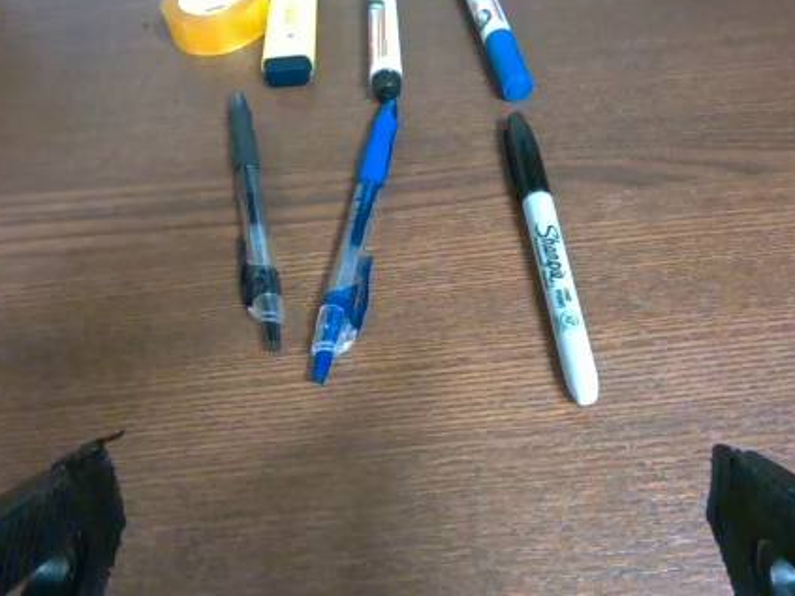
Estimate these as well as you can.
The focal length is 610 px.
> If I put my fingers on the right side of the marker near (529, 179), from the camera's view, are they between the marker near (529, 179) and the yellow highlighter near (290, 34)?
no
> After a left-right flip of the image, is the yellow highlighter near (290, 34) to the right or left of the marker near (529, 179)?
right
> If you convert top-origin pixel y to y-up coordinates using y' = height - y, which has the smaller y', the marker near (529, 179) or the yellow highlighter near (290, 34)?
the marker
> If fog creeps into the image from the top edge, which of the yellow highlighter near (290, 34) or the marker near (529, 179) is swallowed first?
the yellow highlighter
